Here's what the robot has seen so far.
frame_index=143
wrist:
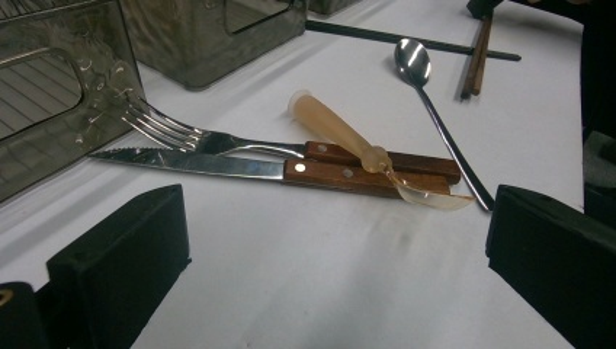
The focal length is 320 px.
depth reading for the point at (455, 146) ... 22.8cm.
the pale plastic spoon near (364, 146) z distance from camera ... 18.2cm.
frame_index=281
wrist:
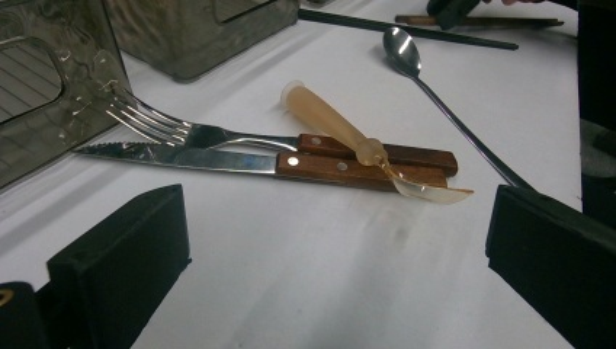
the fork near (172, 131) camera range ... 18.6cm.
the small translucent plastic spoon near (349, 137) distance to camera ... 17.8cm.
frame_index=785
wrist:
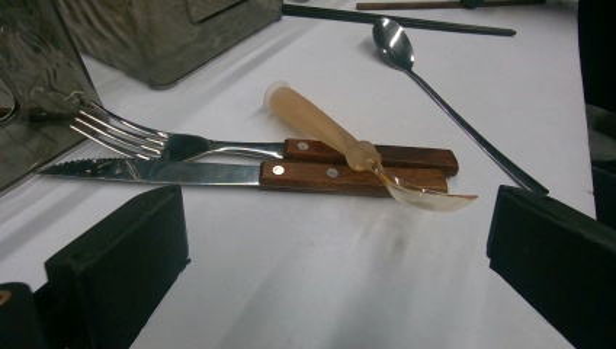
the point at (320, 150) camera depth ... 16.9cm.
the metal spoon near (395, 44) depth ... 25.4cm.
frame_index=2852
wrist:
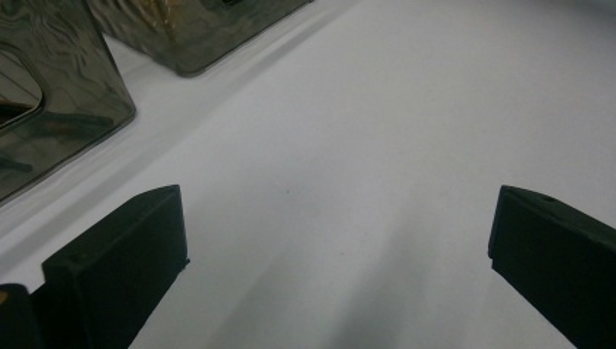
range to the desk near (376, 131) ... 18.3cm.
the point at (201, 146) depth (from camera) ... 16.8cm.
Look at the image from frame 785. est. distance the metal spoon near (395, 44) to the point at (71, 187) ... 24.0cm.
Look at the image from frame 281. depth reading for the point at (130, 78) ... 21.9cm.
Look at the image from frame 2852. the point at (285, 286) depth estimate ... 12.8cm.
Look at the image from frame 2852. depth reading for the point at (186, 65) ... 19.3cm.
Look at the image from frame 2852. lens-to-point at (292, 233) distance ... 14.2cm.
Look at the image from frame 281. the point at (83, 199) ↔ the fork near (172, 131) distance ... 5.8cm.
